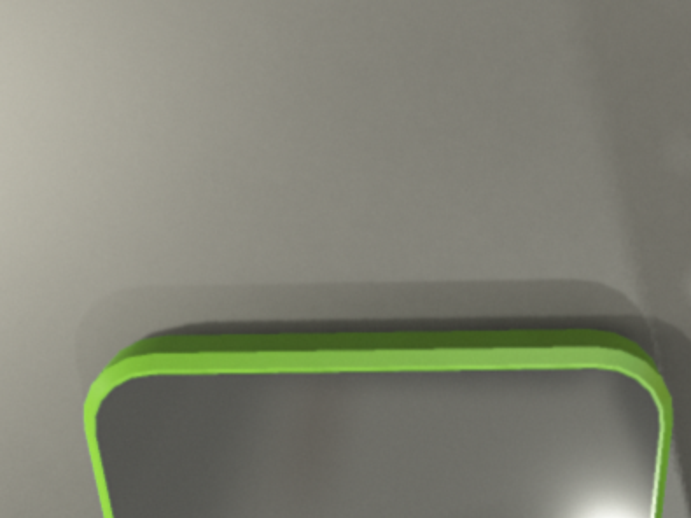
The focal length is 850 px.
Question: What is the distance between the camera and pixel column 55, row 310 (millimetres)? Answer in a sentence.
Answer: The camera sees pixel column 55, row 310 at a depth of 112 millimetres.

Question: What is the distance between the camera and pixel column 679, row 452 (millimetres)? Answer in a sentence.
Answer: The camera sees pixel column 679, row 452 at a depth of 111 millimetres.

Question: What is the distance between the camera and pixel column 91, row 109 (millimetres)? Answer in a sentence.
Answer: The camera sees pixel column 91, row 109 at a depth of 102 millimetres.

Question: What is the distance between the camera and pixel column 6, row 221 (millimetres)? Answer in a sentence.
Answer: The camera sees pixel column 6, row 221 at a depth of 108 millimetres.

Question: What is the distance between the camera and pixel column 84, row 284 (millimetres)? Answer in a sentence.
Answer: The camera sees pixel column 84, row 284 at a depth of 110 millimetres.

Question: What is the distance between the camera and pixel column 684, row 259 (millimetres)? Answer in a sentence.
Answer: The camera sees pixel column 684, row 259 at a depth of 101 millimetres.

